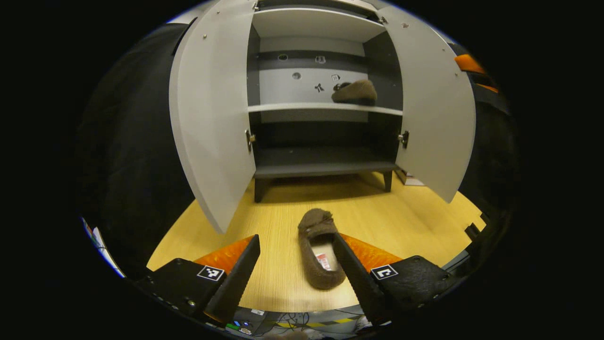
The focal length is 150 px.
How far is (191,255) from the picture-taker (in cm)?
25.0

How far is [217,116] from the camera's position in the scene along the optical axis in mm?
196

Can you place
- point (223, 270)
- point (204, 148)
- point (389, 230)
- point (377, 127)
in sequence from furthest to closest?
point (377, 127) → point (389, 230) → point (204, 148) → point (223, 270)

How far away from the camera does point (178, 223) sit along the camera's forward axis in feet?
1.15

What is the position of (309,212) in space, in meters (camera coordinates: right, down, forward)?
(0.021, 0.108, 0.340)

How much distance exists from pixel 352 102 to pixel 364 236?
0.41 m

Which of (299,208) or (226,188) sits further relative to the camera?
(299,208)

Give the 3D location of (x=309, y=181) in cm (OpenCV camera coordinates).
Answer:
(3.4, 4.2, 58.1)

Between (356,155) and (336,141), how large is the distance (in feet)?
0.59

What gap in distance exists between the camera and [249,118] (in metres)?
0.37

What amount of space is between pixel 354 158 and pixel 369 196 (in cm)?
15.8

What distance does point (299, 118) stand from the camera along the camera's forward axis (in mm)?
615

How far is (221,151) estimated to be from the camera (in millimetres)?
220

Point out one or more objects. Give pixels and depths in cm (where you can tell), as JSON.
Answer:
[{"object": "brown fuzzy shoe", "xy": [320, 248]}, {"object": "light wooden floor", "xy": [406, 222], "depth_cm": 34.4}]

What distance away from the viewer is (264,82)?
1.661 ft

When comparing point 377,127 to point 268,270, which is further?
point 377,127

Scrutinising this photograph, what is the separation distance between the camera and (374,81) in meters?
0.47

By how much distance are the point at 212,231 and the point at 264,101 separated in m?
0.57
